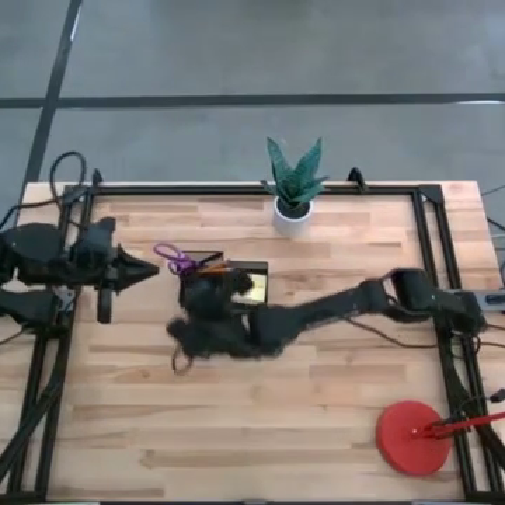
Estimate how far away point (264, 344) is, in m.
0.722
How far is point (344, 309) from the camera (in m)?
0.700
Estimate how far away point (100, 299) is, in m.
0.663
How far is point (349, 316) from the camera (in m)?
0.702
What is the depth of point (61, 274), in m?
0.694
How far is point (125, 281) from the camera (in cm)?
74.4
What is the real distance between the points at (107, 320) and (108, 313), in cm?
2.0
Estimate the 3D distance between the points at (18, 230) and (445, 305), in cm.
69.4
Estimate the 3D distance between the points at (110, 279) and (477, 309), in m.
0.716
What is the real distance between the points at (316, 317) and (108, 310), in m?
0.321
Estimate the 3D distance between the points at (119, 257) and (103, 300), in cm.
9.4
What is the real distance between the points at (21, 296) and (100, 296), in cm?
33.4
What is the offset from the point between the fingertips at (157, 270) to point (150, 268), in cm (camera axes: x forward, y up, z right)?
-1.1, 0.3, -1.0
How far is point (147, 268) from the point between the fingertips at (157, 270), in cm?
1.9
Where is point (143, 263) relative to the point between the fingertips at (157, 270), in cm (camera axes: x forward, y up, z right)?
-0.9, 1.2, -2.2
